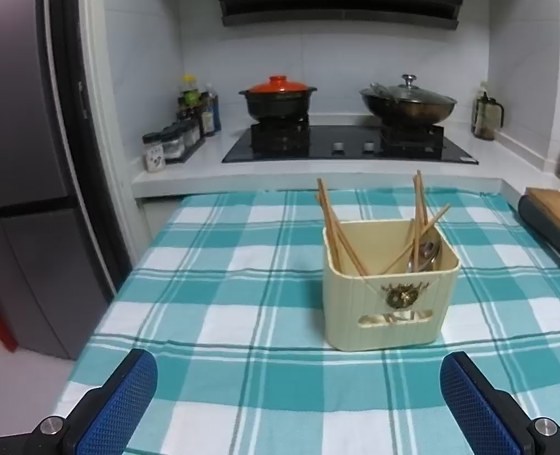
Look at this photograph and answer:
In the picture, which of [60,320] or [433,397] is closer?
[433,397]

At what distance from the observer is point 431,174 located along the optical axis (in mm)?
804

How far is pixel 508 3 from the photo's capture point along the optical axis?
0.842 metres

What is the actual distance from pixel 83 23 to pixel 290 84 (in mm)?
648

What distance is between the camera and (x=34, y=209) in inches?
35.15

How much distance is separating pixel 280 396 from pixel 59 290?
1066 millimetres

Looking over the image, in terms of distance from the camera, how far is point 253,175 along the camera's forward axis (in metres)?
0.852

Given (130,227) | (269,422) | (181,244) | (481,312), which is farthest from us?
(130,227)

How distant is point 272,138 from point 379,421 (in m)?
0.881

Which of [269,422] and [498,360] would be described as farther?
[498,360]

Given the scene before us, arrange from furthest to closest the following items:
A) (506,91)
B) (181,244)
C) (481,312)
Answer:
(506,91) → (181,244) → (481,312)

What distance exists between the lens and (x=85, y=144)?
75.5cm

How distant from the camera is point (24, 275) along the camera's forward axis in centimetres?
104.4

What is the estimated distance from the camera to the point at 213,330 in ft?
1.523

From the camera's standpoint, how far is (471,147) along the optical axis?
3.357 ft

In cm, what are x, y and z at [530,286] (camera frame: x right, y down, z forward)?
(44.0, 9.6, 47.4)

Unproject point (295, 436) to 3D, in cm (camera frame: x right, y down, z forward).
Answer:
(1.4, 22.1, 31.3)

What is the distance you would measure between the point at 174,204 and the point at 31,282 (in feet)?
2.430

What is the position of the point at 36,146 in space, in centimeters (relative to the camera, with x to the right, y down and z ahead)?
(-71.3, -25.3, 78.7)

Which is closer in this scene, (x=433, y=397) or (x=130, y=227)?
(x=433, y=397)

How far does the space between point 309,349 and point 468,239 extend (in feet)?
1.389

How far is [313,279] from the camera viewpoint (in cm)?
54.9

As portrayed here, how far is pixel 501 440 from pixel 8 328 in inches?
76.76
